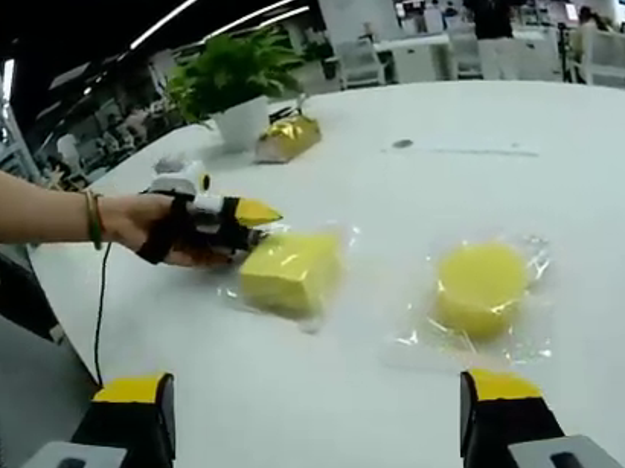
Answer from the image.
Tell me the coordinates of the white strip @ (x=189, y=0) in the camera's frame of reference, where the axes are x right, y down, z forward, in centimetres. Answer: -206.2, -385.5, 392.8
Report the vector from the camera to the potted plant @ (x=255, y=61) as three numbers in centimetres, with axes x right, y down, z forward. Answer: -15.3, -44.0, 71.8
Can you work out the 3D position of the gold-wrapped packet relative to the camera? Please use x right, y down, z forward and give the numbers in centimetres. Answer: -5.1, -21.7, 66.4
